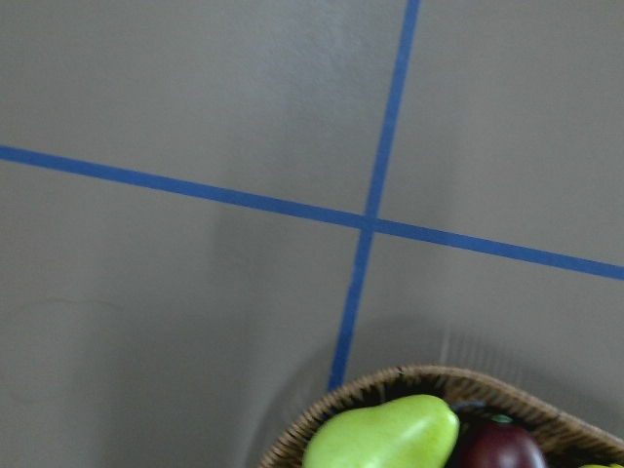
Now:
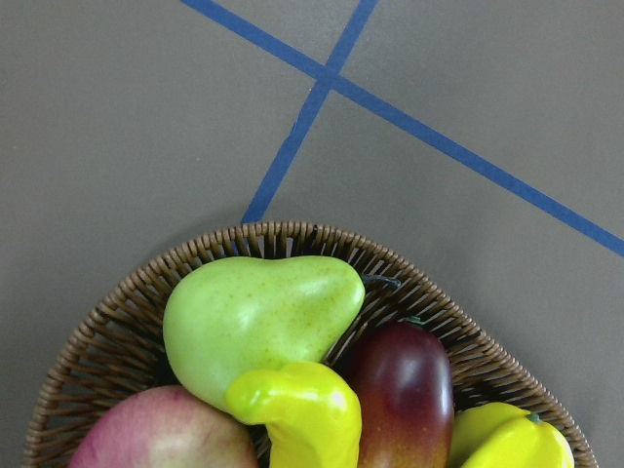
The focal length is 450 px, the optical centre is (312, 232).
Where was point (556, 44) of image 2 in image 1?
[495, 97]
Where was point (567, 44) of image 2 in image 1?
[505, 94]
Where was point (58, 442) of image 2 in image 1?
out of view
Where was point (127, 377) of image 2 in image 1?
out of view
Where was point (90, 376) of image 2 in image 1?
out of view
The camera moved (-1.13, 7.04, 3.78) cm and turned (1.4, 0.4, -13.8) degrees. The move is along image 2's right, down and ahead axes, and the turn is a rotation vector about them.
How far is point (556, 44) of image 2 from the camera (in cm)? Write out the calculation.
Match in image 1: (495, 97)
Lens distortion: small
Without the rotation = (495, 97) rotated by (-1.4, -0.4, 13.8) degrees = (516, 156)
Disparity in y = 156 - 44 = 112 px
Pixels from centre = 156 - 232 = -76 px
Depth = (focal length * move down - pixels from centre * move ahead) / disparity = (450 * 7.04 - (-76) * 3.78) / 112 = (3168 - (-287.28)) / 112 = 3455.28 / 112 = 30.9 cm
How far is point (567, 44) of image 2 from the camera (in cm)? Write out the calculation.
Match in image 1: (505, 94)
Lens distortion: small
Without the rotation = (505, 94) rotated by (-1.4, -0.4, 13.8) degrees = (526, 155)
Disparity in y = 155 - 44 = 111 px
Pixels from centre = 155 - 232 = -77 px
Depth = (focal length * move down - pixels from centre * move ahead) / disparity = (450 * 7.04 - (-77) * 3.78) / 111 = (3168 - (-291.06)) / 111 = 3459.06 / 111 = 31.2 cm
